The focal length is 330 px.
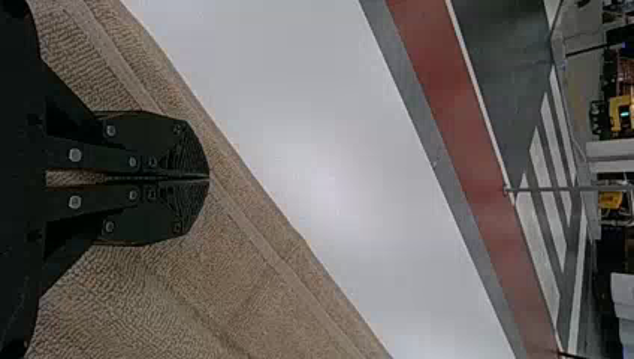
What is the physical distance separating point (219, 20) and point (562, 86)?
696.2 cm

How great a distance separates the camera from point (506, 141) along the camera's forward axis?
10.777 ft

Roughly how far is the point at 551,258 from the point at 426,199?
4.968 metres

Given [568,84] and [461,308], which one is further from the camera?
[568,84]

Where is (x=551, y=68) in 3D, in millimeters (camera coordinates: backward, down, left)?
(-5144, -1768, -3753)

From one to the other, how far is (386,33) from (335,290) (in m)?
1.892

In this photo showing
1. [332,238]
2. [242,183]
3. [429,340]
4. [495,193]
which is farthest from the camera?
[495,193]

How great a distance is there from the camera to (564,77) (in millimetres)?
5618

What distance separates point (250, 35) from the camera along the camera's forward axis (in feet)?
0.812

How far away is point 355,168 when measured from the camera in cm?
32.5

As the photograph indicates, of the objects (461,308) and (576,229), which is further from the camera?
(576,229)

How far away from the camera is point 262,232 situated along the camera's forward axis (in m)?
0.243

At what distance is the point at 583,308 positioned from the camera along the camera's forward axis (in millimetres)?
5558

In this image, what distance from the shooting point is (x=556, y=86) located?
5345 millimetres

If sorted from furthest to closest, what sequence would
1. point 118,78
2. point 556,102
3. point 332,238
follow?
point 556,102 > point 332,238 > point 118,78

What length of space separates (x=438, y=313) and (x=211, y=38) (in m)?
0.412

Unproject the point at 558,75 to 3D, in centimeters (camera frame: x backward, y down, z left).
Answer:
(-540.2, -173.1, -406.8)

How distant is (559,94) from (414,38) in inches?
191.13

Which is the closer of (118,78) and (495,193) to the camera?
(118,78)

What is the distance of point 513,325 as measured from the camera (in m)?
3.183

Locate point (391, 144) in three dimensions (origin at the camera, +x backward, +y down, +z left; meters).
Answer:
(-0.367, -0.038, -0.084)

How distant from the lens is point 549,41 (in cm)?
522.4

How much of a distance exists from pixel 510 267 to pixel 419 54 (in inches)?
93.34
